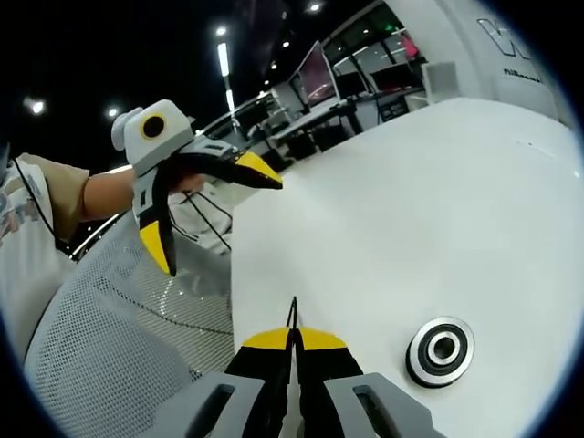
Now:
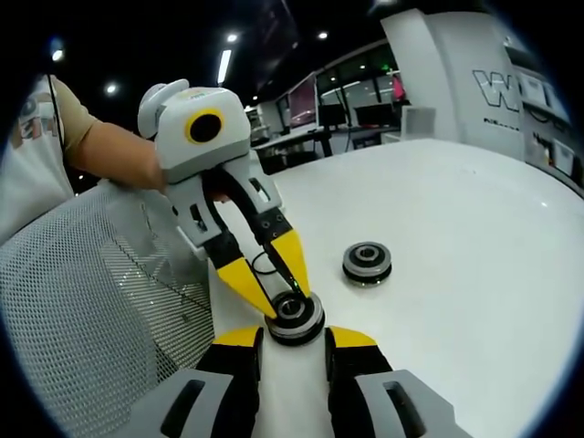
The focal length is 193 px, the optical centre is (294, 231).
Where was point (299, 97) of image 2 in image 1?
[310, 72]
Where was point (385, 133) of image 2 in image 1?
[409, 95]
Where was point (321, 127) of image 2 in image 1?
[343, 101]
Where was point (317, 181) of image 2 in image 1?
[354, 172]
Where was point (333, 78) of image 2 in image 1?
[340, 48]
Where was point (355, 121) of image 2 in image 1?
[375, 87]
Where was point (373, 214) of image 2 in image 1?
[442, 234]
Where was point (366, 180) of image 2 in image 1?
[417, 166]
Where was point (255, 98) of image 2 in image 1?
[266, 82]
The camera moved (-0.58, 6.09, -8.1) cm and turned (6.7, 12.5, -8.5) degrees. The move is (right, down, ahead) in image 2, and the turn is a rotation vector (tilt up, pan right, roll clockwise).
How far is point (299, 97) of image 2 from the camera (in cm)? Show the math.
Match in image 1: (310, 72)
Lens distortion: too large to triangulate
Depth by eye: about 71.4 cm
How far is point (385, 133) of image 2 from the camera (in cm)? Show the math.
Match in image 1: (409, 95)
Lens distortion: too large to triangulate
Depth by eye: about 176.6 cm
